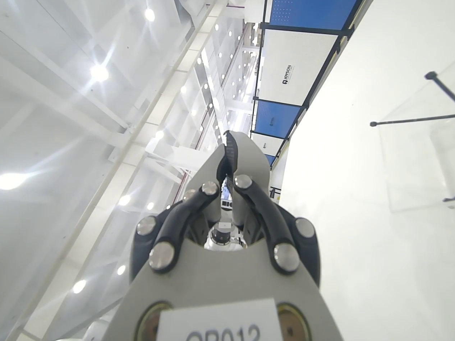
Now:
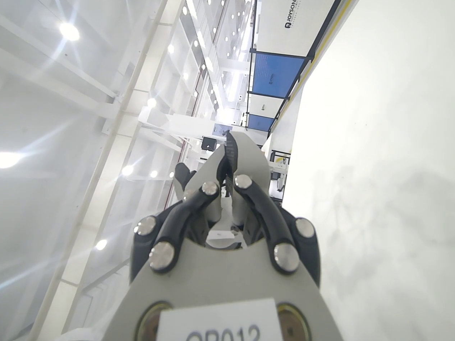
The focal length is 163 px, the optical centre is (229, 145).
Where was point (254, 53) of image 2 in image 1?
[257, 100]
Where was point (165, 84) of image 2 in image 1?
[174, 119]
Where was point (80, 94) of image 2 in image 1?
[96, 124]
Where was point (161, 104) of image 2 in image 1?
[168, 136]
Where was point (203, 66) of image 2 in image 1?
[210, 105]
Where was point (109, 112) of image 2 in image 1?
[118, 141]
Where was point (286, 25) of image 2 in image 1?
[283, 82]
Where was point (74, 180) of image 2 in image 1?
[71, 205]
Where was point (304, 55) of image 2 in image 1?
[300, 104]
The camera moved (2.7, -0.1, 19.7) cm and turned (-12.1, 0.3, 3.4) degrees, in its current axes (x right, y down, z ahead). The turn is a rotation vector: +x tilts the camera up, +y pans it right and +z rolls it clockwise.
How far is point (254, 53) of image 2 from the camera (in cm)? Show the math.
In image 1: (257, 100)
Lens distortion: small
Without the rotation = (257, 100) rotated by (12.1, -0.3, -3.4) degrees = (255, 58)
Shift in y = 58 - 53 = 5 px, too small to triangulate
Estimated depth: about 290.8 cm
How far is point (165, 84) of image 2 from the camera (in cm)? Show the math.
In image 1: (174, 119)
Lens distortion: small
Without the rotation = (174, 119) rotated by (12.1, -0.3, -3.4) degrees = (167, 85)
Shift in x = 167 - 165 = 2 px, too small to triangulate
Estimated depth: about 703.9 cm
